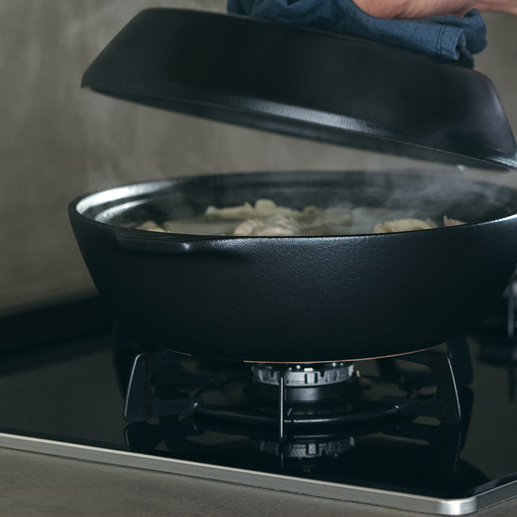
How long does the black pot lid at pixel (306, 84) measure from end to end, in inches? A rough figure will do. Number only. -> 9
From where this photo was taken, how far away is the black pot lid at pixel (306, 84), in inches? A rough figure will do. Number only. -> 33
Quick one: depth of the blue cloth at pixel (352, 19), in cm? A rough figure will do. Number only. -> 91
